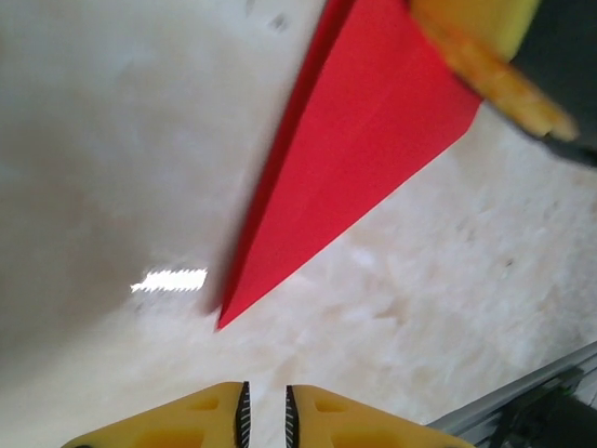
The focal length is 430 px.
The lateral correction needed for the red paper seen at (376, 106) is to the right.
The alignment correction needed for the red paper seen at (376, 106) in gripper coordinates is 34 mm right and 53 mm up.
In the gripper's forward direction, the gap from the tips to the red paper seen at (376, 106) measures 73 mm.
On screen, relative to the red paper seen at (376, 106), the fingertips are lower.
